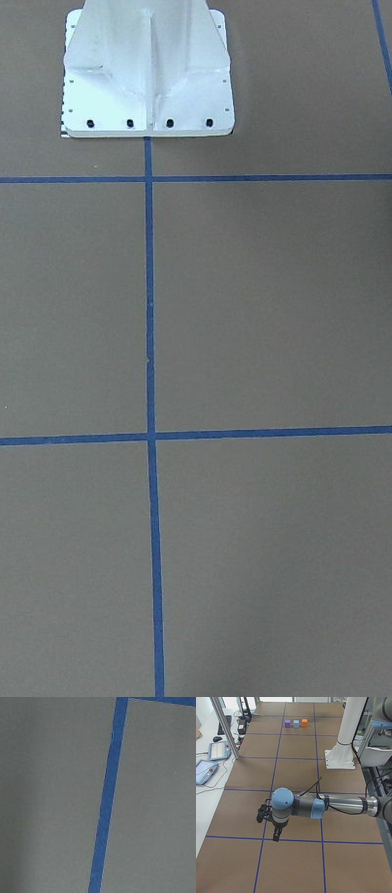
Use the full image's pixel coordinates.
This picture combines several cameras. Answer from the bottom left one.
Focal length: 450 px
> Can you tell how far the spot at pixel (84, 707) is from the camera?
The range from the camera to the spot at pixel (84, 707) is 386 mm.
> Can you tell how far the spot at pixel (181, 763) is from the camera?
The range from the camera to the spot at pixel (181, 763) is 389 mm.
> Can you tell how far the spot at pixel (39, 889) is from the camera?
The range from the camera to the spot at pixel (39, 889) is 384 mm.
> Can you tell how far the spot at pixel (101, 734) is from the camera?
The range from the camera to the spot at pixel (101, 734) is 387 mm.
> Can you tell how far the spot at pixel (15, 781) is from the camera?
The range from the camera to the spot at pixel (15, 781) is 383 mm.
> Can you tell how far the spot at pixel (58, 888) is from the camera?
The range from the camera to the spot at pixel (58, 888) is 384 mm.
